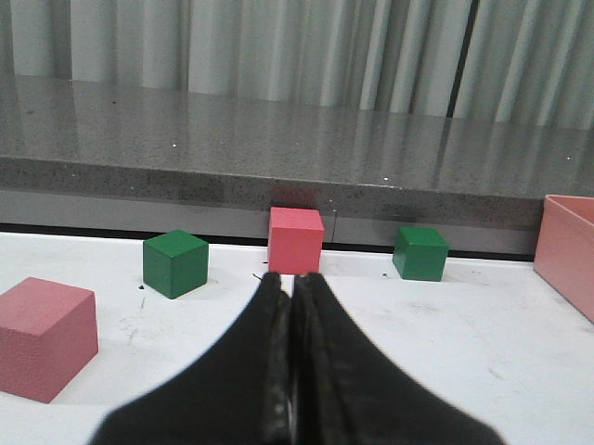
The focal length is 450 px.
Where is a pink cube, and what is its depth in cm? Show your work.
Location: (42, 335)
Edge pixels: (49, 281), (49, 401)
Size in pixels = 401 − 281 = 120 px
Real size ≈ 8.9 cm
Distance from the camera = focal length × real size / size in pixels = 450 × 8.9 / 120 = 33.4 cm
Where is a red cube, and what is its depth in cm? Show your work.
Location: (295, 240)
Edge pixels: (269, 240), (322, 242)
Size in pixels = √((322 − 269)² + (242 − 240)²) = 53 px
Real size ≈ 6.1 cm
Distance from the camera = focal length × real size / size in pixels = 450 × 6.1 / 53 = 51.8 cm
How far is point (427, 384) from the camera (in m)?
0.39
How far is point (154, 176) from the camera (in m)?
0.55
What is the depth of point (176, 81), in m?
1.16
